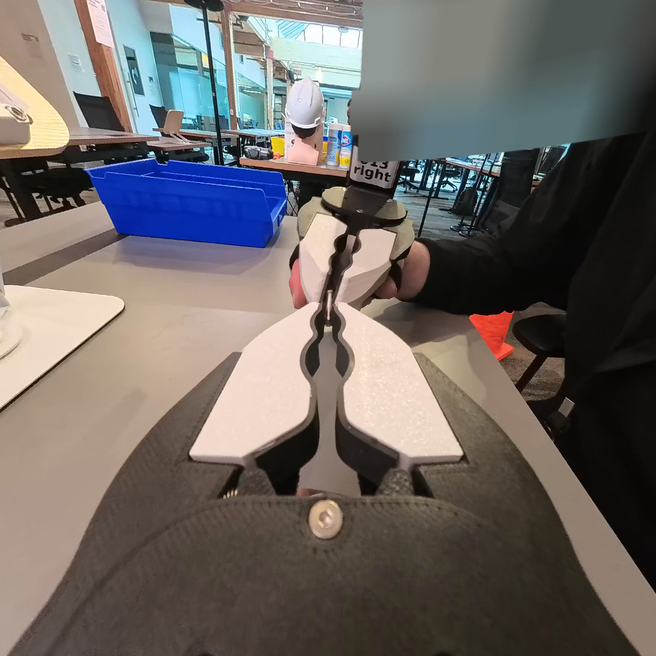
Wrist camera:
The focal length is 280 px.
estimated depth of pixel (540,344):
35.7 centimeters
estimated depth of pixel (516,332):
39.0 centimeters
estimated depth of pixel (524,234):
35.9 centimeters
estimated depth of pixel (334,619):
3.9 centimeters
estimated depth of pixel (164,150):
249.7 centimeters
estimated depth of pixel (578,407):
24.3 centimeters
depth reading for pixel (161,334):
28.9 centimeters
